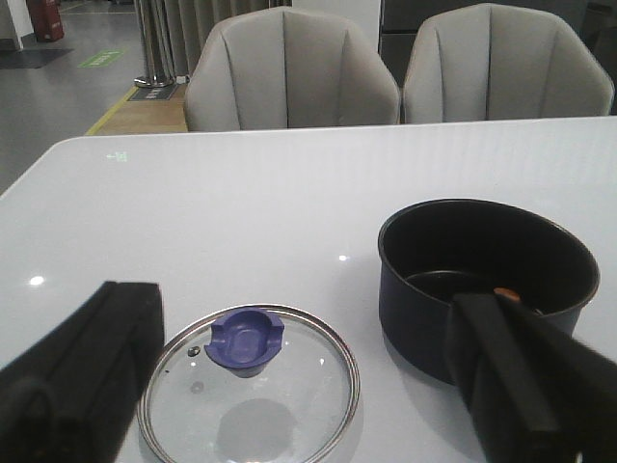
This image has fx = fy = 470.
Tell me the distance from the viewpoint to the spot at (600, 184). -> 68.4 centimeters or so.
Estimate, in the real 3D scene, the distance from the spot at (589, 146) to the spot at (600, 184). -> 14.8 centimeters
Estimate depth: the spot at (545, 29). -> About 113.6 centimeters.
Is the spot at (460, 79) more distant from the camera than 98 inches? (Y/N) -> N
